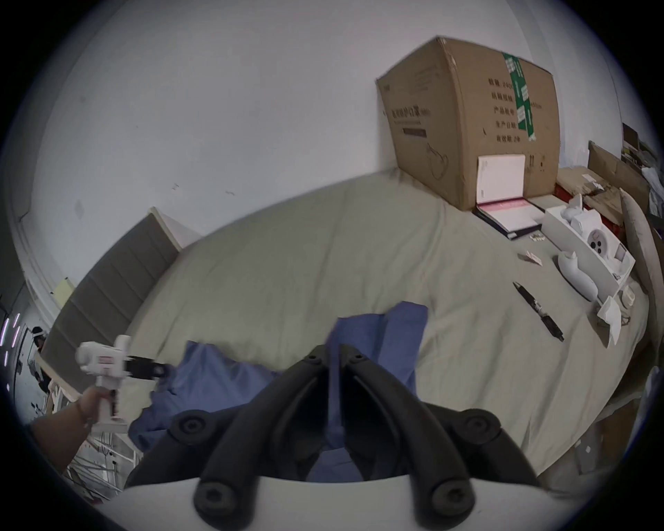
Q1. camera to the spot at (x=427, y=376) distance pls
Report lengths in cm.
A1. 22.1 cm.

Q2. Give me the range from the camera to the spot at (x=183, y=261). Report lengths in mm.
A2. It's about 863 mm away.

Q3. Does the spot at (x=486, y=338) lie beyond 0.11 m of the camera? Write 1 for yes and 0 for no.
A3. 1

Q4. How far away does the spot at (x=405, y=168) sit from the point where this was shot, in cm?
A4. Depth: 72.8 cm.

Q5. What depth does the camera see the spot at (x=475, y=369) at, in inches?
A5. Somewhere near 8.0 in.

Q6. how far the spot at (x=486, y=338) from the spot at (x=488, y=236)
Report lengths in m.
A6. Straight line: 0.268 m.

